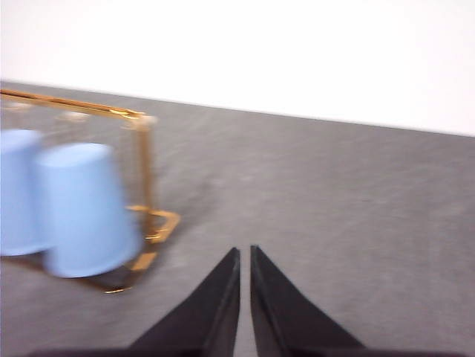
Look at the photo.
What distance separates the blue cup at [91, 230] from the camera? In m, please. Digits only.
0.301
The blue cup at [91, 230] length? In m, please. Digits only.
0.121
